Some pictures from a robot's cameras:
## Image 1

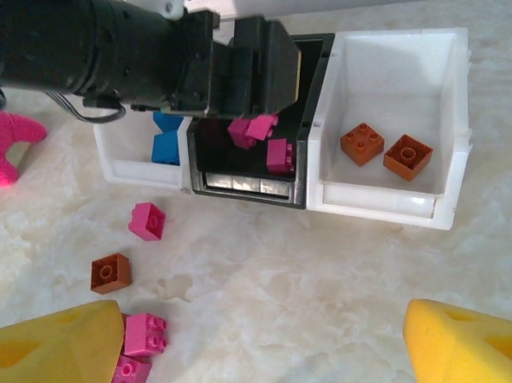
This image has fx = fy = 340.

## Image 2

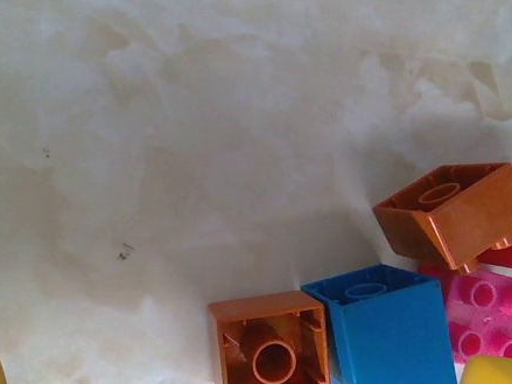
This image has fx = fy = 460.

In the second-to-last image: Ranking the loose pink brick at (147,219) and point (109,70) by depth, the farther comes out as the loose pink brick at (147,219).
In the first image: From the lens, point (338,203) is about 29.7 cm away.
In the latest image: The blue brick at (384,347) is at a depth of 12.9 cm.
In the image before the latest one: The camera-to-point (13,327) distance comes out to 7.5 cm.
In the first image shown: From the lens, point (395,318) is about 27.4 cm away.
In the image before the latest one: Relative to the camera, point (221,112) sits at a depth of 21.5 cm.
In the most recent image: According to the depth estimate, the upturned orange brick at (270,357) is 13.7 cm from the camera.
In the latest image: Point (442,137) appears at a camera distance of 17.1 cm.
